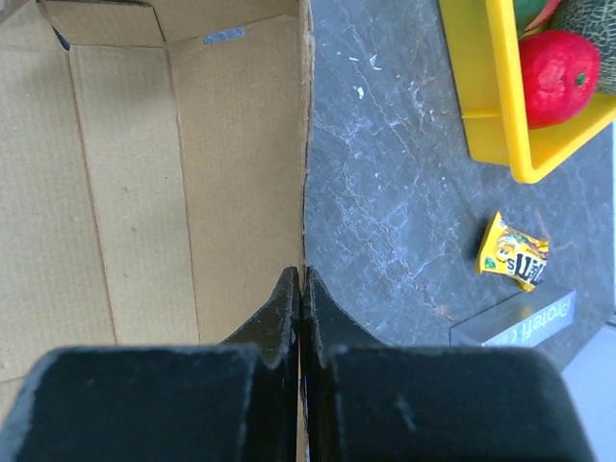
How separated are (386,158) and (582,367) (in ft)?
1.716

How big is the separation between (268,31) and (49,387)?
7.43 inches

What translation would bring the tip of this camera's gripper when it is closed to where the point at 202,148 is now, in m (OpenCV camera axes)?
(-0.056, -0.065, 0.062)

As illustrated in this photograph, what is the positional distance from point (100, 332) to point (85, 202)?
0.075 metres

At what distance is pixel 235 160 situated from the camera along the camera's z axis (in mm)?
205

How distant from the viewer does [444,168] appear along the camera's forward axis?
1.098 feet

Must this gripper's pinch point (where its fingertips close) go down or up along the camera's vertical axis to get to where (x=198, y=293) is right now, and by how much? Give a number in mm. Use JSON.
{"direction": "down", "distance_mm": 20}

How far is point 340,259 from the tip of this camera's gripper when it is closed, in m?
0.154

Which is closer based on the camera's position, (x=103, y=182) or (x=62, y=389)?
(x=62, y=389)

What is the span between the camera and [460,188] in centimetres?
35.1

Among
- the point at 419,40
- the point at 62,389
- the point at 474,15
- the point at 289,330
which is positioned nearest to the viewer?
the point at 62,389

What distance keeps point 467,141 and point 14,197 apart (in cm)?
33.8

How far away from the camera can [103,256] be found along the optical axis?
8.22 inches

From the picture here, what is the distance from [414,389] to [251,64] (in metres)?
0.191

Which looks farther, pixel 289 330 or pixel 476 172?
pixel 476 172

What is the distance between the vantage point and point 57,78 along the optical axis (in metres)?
0.185

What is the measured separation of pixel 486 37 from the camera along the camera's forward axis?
264 mm

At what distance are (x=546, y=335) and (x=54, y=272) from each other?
1.555 ft

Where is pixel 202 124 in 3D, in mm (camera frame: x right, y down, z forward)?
(-58, -59, 209)

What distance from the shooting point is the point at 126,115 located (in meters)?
0.202

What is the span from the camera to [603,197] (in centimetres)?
49.4

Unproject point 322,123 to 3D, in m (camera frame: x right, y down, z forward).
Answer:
(0.012, -0.076, 0.266)

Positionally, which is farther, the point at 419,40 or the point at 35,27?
the point at 419,40

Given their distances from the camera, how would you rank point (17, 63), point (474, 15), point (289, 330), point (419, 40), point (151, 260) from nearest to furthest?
point (289, 330), point (17, 63), point (151, 260), point (474, 15), point (419, 40)

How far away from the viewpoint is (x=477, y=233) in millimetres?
379

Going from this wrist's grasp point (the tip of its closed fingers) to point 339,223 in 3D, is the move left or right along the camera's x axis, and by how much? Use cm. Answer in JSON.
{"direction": "right", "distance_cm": 2.8}

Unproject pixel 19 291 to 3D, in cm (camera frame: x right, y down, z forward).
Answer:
(-15.0, 3.1, 19.4)
